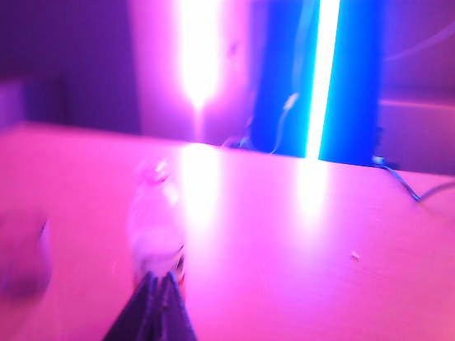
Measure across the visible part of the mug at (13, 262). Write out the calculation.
True span ≈ 11.3 cm
Endpoints: (10, 212), (15, 296)
Apparent span = √((15 - 10)² + (296 - 212)²) = 84 px
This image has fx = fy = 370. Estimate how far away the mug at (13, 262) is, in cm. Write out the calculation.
Distance = focal length · true span / apparent span = 370 · 11.3 / 84 = 49.8 cm
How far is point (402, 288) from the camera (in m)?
0.555
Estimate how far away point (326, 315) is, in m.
0.505
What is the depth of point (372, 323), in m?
0.494
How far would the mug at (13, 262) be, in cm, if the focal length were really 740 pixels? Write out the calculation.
Distance = focal length · true span / apparent span = 740 · 11.3 / 84 = 99.5 cm
